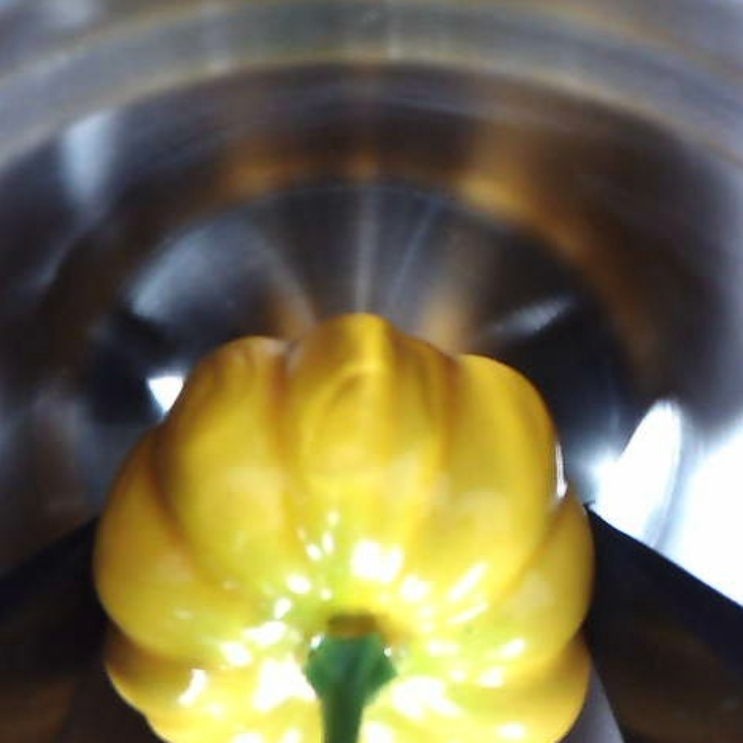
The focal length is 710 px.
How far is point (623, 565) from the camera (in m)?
0.10
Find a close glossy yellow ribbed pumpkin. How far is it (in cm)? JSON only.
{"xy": [345, 523], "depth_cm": 9.0}
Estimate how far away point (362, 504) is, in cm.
9.0
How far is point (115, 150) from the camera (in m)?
0.12
